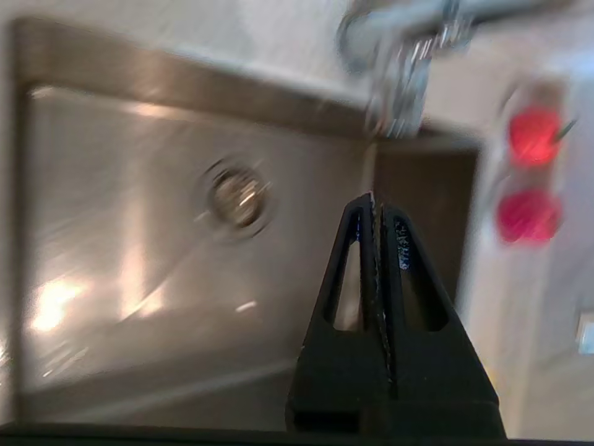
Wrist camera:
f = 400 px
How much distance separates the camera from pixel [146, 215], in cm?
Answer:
50.6 centimetres
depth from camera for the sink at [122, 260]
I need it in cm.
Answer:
49.8 centimetres
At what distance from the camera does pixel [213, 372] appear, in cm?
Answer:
56.7 centimetres
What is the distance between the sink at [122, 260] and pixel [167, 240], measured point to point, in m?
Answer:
0.056 metres
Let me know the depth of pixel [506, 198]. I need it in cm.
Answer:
55.1 centimetres
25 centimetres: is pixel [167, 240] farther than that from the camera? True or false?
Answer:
True
